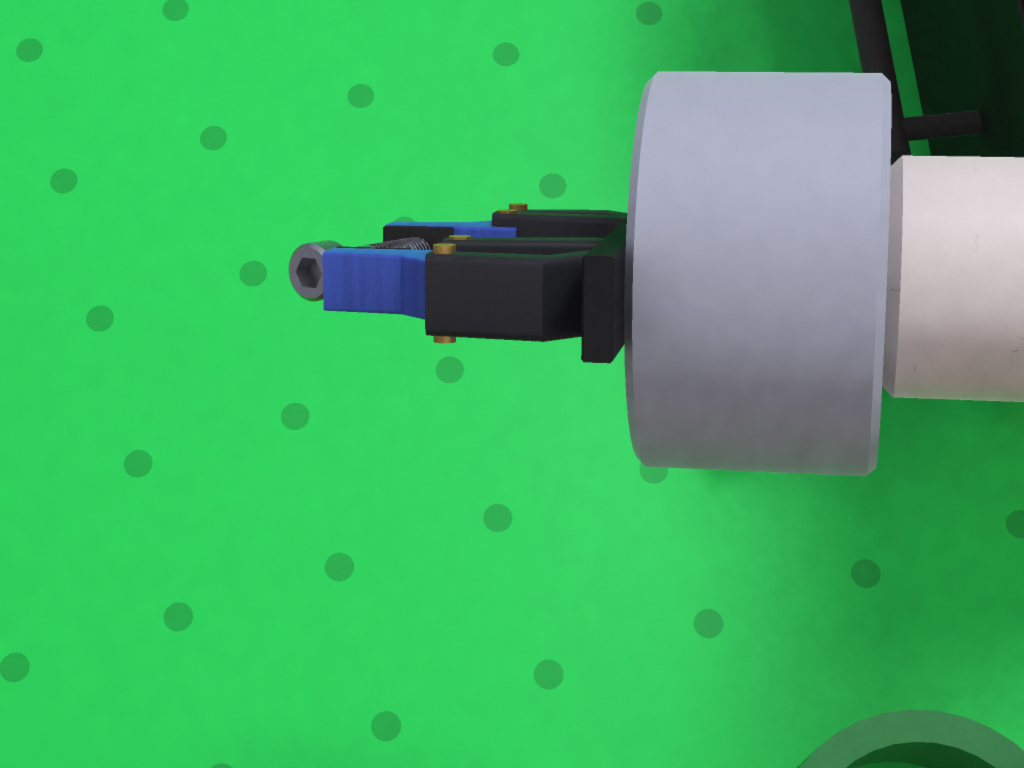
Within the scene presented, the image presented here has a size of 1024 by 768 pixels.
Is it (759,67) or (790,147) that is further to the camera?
(759,67)

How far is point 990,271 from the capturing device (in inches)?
14.24

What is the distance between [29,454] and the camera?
66.6 centimetres

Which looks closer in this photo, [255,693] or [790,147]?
[790,147]

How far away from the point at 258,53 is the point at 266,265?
88 millimetres

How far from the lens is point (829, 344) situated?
353 millimetres

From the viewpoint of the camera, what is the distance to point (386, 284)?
1.233 ft

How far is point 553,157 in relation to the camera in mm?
702

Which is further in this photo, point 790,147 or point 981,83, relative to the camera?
point 981,83

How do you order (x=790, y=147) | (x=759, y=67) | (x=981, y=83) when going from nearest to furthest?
(x=790, y=147) → (x=981, y=83) → (x=759, y=67)

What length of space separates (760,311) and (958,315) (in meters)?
0.041

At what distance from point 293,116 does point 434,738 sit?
0.791ft

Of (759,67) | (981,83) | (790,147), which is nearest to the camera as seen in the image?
(790,147)

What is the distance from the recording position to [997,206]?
365 millimetres

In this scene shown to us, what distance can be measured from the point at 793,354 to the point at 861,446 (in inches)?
1.05

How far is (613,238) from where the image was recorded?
37.0 centimetres

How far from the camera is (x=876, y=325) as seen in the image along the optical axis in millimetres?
351

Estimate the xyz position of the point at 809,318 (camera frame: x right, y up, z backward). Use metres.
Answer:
(0.056, 0.012, -0.353)

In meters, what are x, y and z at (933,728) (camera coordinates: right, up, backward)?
(0.132, -0.108, -0.584)

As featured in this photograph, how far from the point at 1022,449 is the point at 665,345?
0.341 metres

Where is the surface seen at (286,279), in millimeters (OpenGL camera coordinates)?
(-83, 38, -686)

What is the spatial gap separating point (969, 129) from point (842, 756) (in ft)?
0.695

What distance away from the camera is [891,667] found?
2.095ft
